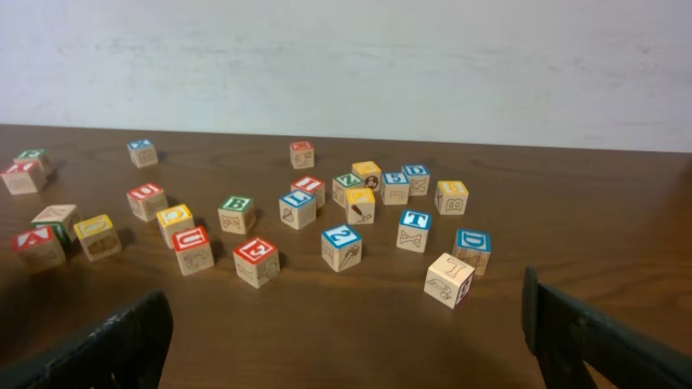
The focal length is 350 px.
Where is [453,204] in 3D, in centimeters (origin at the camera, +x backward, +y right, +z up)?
(-41.9, 13.2, -1.4)

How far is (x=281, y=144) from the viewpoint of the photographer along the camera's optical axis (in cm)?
58.9

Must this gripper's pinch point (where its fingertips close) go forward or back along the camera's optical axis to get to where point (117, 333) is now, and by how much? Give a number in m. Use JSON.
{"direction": "back", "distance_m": 0.023}

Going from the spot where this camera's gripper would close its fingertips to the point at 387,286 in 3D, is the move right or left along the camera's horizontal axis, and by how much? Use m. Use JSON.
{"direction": "right", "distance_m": 0.042}

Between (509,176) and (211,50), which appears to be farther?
(211,50)

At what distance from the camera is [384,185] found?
16.98 inches

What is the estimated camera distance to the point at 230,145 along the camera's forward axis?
0.585 metres

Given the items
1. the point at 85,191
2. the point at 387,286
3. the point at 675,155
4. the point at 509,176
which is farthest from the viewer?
the point at 675,155

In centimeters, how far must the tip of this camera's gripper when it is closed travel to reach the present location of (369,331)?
20.5

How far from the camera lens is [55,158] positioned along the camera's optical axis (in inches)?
21.06

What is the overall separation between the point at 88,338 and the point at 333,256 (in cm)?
27.1

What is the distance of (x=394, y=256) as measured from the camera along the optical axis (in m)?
0.361

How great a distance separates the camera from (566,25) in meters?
0.512

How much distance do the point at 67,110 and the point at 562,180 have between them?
0.836 meters

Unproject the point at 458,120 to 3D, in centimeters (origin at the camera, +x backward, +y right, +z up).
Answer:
(-59.6, 19.8, 12.4)

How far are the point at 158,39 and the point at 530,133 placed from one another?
0.635 metres

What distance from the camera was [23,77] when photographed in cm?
60.0

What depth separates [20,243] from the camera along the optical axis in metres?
0.320

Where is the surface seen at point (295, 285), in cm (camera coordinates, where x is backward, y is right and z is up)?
(-32.5, -4.3, -8.6)

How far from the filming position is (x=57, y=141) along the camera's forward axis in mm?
585

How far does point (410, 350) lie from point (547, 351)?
7.91 inches

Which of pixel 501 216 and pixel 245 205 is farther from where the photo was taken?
pixel 501 216

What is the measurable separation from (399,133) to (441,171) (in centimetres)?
12.5

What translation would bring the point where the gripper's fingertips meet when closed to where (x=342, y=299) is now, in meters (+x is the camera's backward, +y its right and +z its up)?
(-0.216, 0.000, -0.060)

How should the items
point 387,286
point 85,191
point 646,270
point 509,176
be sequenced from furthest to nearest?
point 509,176, point 85,191, point 646,270, point 387,286

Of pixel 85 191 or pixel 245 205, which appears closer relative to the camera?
pixel 245 205

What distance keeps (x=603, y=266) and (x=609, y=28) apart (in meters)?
0.375
